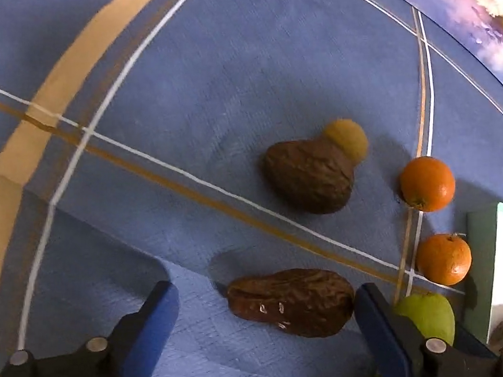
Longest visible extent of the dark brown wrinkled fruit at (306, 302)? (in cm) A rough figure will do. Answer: 5
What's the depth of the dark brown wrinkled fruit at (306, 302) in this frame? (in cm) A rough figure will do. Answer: 11
